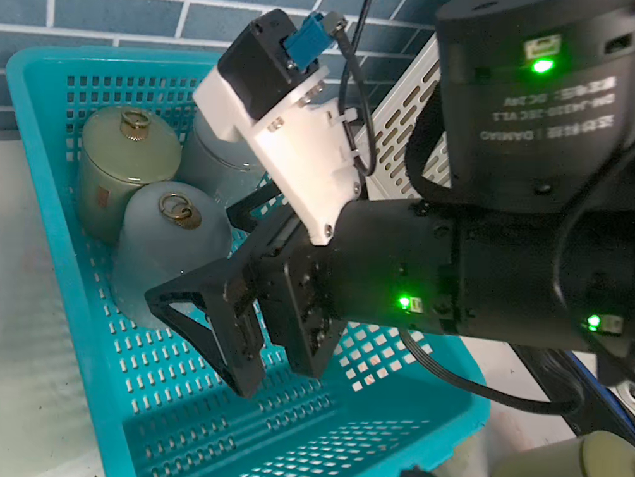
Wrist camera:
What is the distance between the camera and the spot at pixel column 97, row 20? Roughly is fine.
About 35 cm

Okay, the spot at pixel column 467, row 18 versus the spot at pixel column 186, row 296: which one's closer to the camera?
The spot at pixel column 467, row 18

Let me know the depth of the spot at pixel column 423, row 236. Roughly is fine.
About 17 cm

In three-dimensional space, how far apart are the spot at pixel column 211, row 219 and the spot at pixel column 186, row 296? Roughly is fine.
About 11 cm

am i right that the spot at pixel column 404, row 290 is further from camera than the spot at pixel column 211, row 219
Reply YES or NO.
NO

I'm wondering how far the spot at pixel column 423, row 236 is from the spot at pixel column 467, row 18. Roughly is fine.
About 7 cm

